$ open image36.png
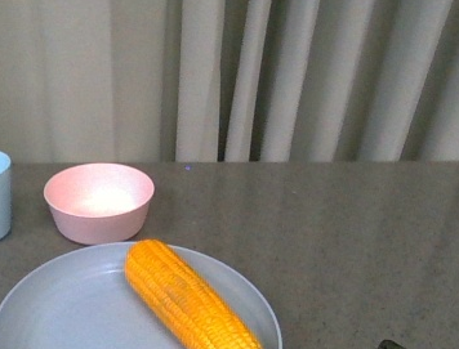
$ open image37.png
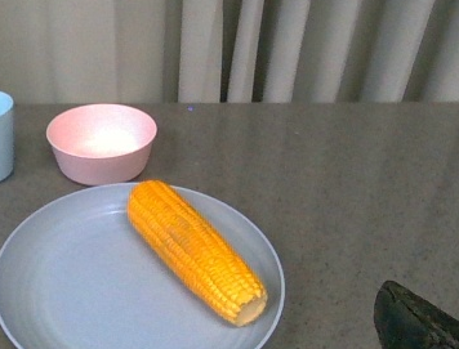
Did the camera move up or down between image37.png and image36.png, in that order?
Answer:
Up.
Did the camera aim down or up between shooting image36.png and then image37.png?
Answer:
Down.
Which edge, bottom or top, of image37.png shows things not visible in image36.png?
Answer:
Bottom.
